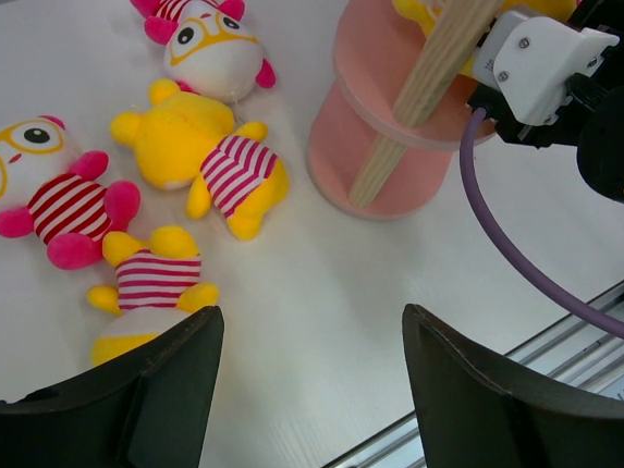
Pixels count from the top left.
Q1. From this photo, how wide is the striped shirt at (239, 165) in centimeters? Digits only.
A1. 7.7

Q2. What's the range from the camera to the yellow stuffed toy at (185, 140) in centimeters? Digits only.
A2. 44.5

